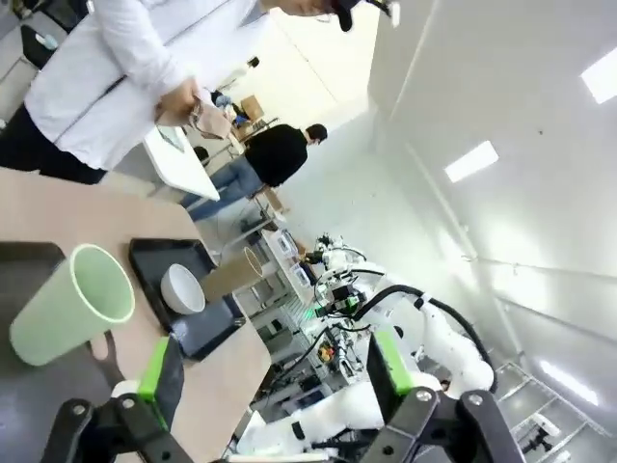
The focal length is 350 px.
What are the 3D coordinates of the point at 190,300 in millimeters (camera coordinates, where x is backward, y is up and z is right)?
(-737, -135, -243)

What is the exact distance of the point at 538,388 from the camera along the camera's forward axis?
3869 mm

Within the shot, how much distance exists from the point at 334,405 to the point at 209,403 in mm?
394

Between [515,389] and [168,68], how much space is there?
5.536 m

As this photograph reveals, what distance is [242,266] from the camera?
84.7cm

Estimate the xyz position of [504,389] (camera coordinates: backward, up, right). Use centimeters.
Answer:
(-429.8, -225.3, 305.4)

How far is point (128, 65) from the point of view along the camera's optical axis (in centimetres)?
55.8

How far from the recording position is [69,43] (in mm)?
539

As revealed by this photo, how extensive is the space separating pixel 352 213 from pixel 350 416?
4.687 meters

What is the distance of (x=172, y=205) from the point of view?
3.431ft

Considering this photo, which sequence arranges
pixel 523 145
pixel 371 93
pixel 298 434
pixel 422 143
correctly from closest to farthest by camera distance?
pixel 298 434 → pixel 523 145 → pixel 422 143 → pixel 371 93

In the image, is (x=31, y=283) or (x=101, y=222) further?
(x=101, y=222)

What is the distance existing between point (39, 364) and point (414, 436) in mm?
424

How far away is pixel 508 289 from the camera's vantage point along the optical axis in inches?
151.66

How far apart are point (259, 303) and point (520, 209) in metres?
3.203

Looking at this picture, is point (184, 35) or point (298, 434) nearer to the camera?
point (184, 35)

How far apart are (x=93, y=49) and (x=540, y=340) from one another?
480.7 centimetres

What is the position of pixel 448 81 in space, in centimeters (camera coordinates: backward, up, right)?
(-273.3, 140.9, 132.5)

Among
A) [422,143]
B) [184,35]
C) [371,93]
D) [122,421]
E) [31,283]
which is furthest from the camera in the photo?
[371,93]

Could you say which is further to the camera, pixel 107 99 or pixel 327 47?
pixel 327 47

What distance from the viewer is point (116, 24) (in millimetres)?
494

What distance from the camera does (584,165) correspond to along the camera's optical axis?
1691 millimetres

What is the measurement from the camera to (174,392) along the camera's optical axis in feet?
0.380
